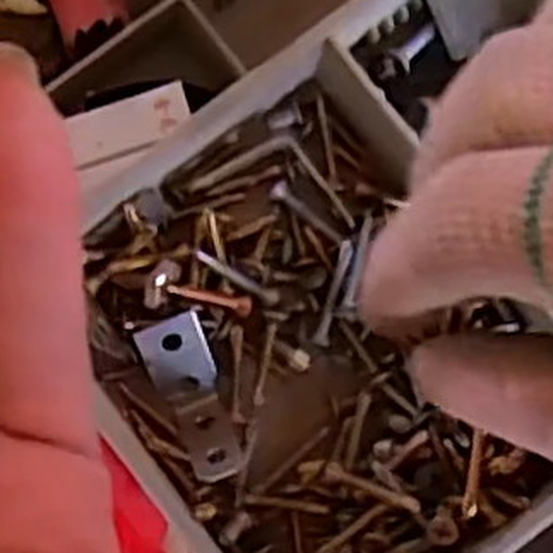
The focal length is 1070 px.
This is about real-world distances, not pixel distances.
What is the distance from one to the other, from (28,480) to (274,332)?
0.131m

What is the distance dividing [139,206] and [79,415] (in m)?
0.118

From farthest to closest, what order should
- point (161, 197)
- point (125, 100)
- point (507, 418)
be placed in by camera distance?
point (125, 100) > point (161, 197) > point (507, 418)

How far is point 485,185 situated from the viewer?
0.606 feet

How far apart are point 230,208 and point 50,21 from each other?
12.8 cm

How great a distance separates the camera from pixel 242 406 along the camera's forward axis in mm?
281

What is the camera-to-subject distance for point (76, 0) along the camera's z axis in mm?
358

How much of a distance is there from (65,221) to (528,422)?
0.335 feet

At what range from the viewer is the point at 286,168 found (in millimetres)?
290

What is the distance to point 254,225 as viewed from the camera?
0.940 ft

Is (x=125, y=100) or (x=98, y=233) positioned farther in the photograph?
(x=125, y=100)

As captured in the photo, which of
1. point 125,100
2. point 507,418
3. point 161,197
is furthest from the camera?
point 125,100

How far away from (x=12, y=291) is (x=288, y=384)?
0.475 feet

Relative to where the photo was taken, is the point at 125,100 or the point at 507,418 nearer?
the point at 507,418

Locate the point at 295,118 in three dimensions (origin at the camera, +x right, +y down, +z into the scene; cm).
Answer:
(0.5, -4.2, 29.1)

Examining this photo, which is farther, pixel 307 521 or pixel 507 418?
pixel 307 521

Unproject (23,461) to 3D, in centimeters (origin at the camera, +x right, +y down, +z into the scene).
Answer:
(-3.8, 2.8, 15.5)

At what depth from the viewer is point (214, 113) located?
28.0 cm

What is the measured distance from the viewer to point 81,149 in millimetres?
347

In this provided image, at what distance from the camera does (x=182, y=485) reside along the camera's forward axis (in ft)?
0.893

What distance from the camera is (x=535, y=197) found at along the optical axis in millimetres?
176

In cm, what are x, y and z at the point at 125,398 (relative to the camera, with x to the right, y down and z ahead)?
(-4.0, 3.2, 28.2)
